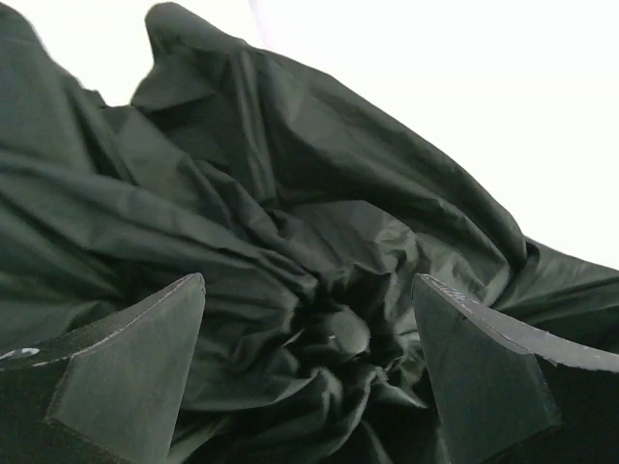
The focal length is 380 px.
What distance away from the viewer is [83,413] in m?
0.072

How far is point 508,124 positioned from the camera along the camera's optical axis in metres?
0.648

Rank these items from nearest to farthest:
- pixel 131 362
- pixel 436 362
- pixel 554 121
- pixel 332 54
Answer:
pixel 131 362
pixel 436 362
pixel 554 121
pixel 332 54

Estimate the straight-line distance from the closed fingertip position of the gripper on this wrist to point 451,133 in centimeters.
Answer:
64.7

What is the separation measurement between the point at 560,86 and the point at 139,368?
71.1cm

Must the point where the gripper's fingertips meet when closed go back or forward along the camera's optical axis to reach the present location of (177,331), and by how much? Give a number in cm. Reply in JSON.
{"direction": "back", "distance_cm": 3.0}

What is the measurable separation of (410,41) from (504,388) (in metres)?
0.729

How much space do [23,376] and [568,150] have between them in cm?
74.2

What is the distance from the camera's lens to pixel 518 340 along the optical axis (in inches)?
3.25

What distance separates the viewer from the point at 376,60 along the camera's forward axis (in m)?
0.724

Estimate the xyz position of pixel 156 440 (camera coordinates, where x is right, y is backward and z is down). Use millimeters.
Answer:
(-43, -104, 56)

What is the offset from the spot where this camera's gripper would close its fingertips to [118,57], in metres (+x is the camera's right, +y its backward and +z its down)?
(-0.271, -0.379, -0.271)

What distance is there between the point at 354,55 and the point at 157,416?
766 millimetres

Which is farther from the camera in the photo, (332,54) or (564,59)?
(332,54)

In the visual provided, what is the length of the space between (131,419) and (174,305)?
35 millimetres

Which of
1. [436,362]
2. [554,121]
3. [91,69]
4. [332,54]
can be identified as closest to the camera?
[436,362]

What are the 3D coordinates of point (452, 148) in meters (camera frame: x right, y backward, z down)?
(0.264, -0.711, -0.169)

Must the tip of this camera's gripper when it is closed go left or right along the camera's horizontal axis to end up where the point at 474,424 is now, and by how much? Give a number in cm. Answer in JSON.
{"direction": "right", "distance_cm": 4.2}

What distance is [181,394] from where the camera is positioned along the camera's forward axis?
124mm

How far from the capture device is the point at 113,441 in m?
0.082

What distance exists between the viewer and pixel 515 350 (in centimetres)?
7.6

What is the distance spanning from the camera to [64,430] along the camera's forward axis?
0.067 metres

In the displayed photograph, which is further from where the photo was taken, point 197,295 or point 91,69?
point 91,69

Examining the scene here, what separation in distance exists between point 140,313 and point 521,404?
0.091 metres

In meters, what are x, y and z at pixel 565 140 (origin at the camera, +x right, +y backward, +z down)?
(0.413, -0.611, -0.159)

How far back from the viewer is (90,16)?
1.656 ft

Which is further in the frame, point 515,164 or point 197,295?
point 515,164
